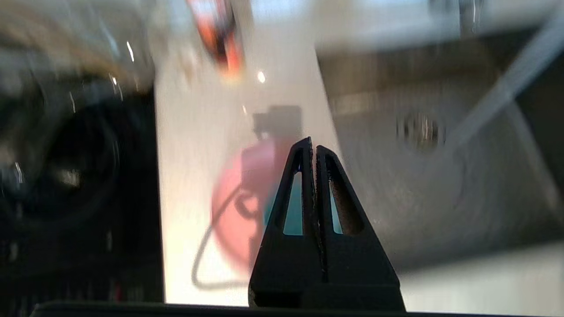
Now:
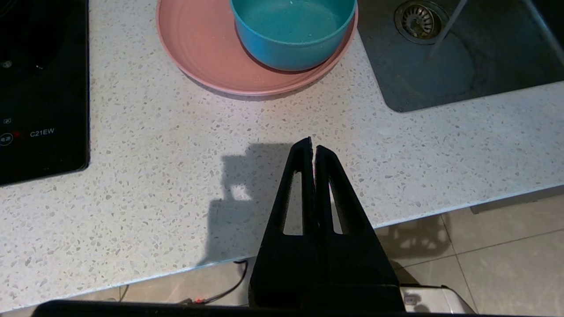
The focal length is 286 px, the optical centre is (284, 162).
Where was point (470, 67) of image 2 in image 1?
[445, 258]
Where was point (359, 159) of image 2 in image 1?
out of view
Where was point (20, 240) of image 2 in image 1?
out of view
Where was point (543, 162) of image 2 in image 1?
out of view
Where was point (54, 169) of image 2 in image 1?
out of view
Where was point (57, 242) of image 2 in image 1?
out of view
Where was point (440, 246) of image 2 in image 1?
hidden
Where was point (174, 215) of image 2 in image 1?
out of view
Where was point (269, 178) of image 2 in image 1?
out of view
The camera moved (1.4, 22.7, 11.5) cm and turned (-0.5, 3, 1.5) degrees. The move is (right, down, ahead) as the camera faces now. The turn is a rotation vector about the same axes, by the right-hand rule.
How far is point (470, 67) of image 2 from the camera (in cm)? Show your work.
Same point in image 1: (445, 258)
Lens distortion: small
With the camera's turn undone = (445, 258) rotated by (0.5, -3, -1.5) degrees = (428, 249)
Shift in y = 249 - 67 = 182 px
Pixels from centre = 249 - 162 = 87 px
Depth = (focal length * move down - pixels from centre * move ahead) / shift = (286 * 22.7 - 87 * 11.5) / 182 = (6492.2 - 1000.5) / 182 = 5491.7 / 182 = 30.2 cm
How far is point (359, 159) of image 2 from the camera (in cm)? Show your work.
Same point in image 1: out of view, so can't triangulate
Depth ≈ 26.7 cm
